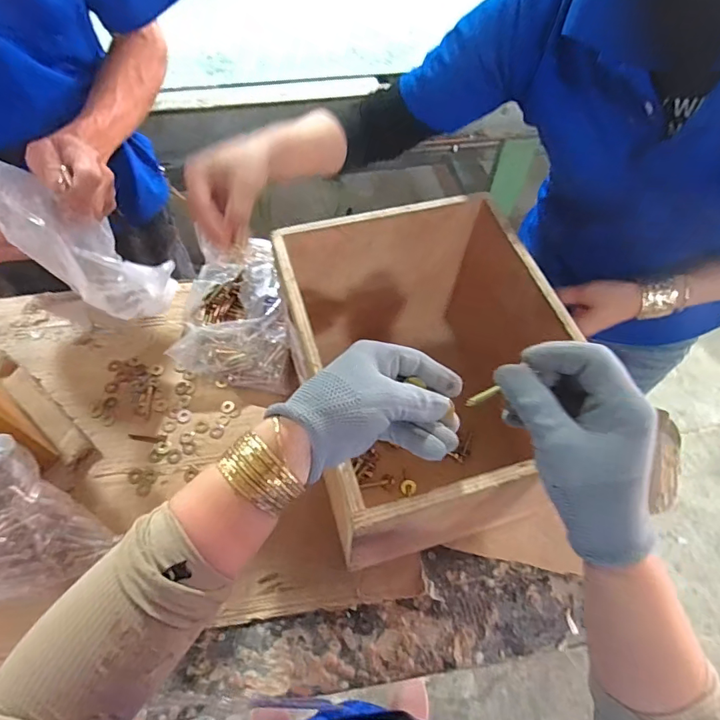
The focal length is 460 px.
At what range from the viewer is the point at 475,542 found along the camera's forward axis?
0.567m

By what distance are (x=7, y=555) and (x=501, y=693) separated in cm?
120.3

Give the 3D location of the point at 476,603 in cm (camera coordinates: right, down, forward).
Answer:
(13.6, 28.4, 54.3)

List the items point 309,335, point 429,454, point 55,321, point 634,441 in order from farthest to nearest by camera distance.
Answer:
point 55,321, point 309,335, point 429,454, point 634,441

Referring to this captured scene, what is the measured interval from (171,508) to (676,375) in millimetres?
1978

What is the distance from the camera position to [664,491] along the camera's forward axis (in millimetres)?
617

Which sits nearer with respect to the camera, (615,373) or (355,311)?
(615,373)

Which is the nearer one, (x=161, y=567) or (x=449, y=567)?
(x=161, y=567)

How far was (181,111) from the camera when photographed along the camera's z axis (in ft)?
4.222

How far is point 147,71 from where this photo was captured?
64.7 cm

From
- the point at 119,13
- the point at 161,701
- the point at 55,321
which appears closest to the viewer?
the point at 161,701

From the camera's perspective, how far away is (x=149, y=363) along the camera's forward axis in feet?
2.278

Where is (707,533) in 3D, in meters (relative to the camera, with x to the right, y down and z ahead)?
(1.082, 0.538, 1.444)

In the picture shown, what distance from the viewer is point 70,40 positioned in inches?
22.60

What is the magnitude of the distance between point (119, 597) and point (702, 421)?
1.941m

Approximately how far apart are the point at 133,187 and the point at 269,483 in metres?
0.656

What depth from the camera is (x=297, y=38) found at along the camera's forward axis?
1607 mm

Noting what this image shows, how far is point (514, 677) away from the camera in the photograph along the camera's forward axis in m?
1.191

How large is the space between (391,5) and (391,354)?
1.943 metres

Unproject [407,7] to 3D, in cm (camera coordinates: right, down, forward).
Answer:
(17.5, -131.3, 172.6)

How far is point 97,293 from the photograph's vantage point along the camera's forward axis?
1.813 feet

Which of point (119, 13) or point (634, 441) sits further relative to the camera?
point (119, 13)

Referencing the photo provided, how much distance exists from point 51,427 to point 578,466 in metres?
0.660
